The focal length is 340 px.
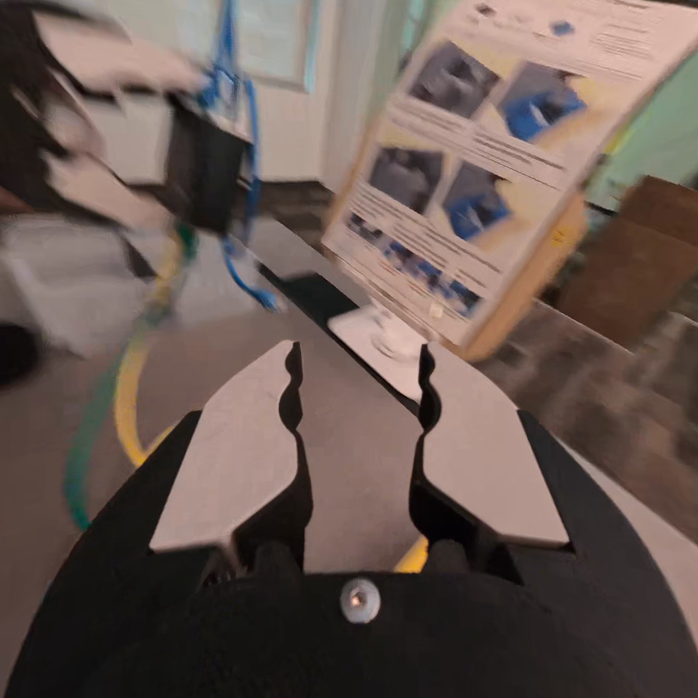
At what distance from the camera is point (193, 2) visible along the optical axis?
7.761 ft

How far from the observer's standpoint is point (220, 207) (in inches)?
8.72

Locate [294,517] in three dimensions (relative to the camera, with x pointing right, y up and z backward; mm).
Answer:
(-11, -36, -72)

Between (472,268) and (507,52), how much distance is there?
0.829 ft

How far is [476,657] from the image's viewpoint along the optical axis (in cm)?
4.2

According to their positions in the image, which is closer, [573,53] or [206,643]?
[206,643]

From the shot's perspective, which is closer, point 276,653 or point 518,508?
point 276,653

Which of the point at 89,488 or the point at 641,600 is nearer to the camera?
the point at 641,600

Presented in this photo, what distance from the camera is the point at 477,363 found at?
1.847 m

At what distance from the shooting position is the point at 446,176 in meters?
0.443

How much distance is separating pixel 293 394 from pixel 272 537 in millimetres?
44

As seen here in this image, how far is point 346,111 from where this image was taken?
3.167 metres

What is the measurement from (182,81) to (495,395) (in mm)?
270

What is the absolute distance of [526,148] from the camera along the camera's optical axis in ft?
1.262

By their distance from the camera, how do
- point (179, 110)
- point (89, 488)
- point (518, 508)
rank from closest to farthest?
point (518, 508) → point (179, 110) → point (89, 488)

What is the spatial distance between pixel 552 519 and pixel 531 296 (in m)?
0.381

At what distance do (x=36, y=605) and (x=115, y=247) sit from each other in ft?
1.837

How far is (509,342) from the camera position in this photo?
81.71 inches

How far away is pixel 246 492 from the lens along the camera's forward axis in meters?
0.070

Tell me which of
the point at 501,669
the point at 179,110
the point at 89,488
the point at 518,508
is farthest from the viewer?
the point at 89,488

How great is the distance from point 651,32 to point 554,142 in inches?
5.57

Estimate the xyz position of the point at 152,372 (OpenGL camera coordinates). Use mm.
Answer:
(-274, -35, -495)

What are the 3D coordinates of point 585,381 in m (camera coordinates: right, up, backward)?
(1.393, -0.193, -1.909)
